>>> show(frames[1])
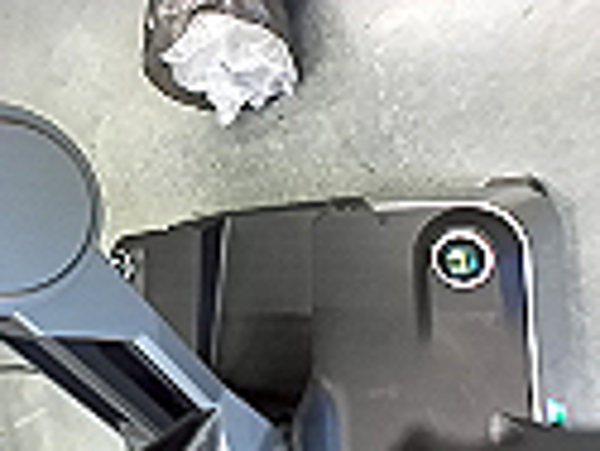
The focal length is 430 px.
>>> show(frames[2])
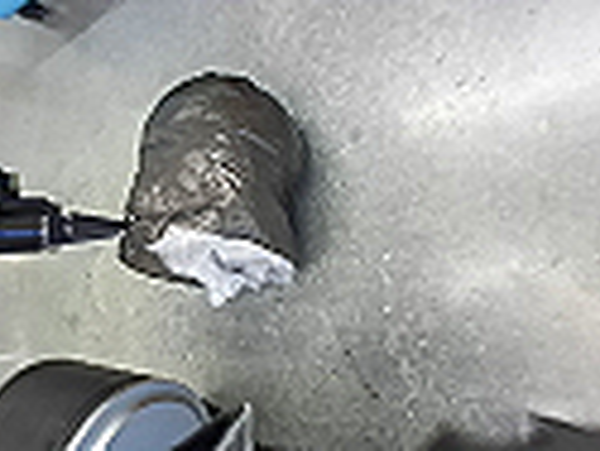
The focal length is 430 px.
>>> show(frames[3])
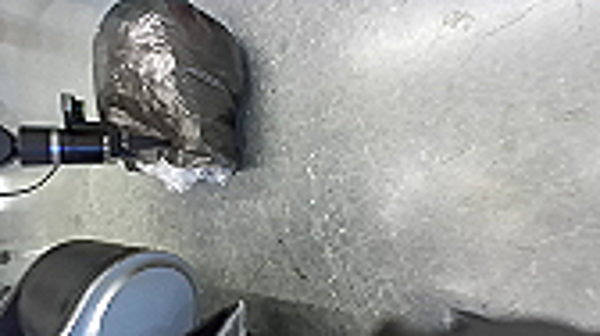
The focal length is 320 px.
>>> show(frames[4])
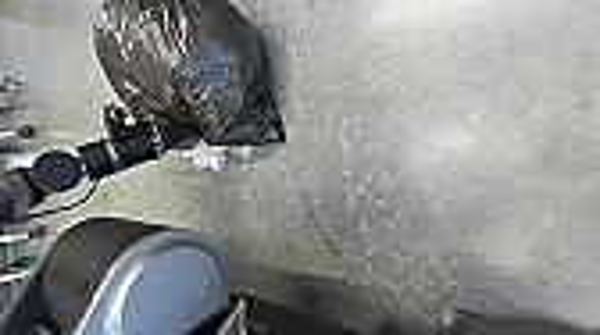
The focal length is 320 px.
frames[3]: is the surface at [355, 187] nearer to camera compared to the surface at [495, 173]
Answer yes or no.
no
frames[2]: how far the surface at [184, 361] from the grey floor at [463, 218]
approximately 24.8 in
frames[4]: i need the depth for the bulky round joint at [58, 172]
approximately 19.4 in
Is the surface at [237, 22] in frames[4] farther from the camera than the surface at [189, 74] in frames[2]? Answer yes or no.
no
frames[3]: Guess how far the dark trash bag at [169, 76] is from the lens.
approximately 19.3 in
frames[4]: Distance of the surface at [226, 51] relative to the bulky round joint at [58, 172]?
approximately 12.5 in
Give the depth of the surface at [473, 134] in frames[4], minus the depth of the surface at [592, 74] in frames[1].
-7.8 in
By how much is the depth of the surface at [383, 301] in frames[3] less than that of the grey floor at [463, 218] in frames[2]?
4.7 in
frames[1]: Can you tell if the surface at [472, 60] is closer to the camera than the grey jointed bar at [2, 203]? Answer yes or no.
no
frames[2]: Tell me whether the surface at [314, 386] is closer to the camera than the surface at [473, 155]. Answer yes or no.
no
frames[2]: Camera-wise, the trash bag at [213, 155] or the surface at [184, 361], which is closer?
the trash bag at [213, 155]
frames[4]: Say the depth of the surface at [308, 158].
approximately 20.7 in
